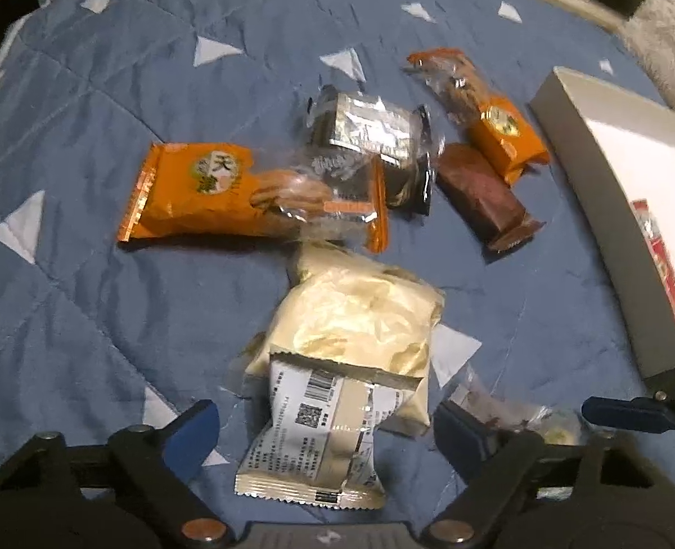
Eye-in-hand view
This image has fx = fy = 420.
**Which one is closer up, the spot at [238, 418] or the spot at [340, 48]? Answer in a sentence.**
Between the spot at [238, 418] and the spot at [340, 48], the one more in the foreground is the spot at [238, 418].

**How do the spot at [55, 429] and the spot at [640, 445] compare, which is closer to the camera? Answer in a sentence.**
When the spot at [55, 429] and the spot at [640, 445] are compared by distance to the camera, the closer is the spot at [55, 429].

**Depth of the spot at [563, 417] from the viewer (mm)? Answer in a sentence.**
The camera depth at the spot at [563, 417] is 208 mm.

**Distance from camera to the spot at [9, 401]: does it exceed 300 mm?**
no

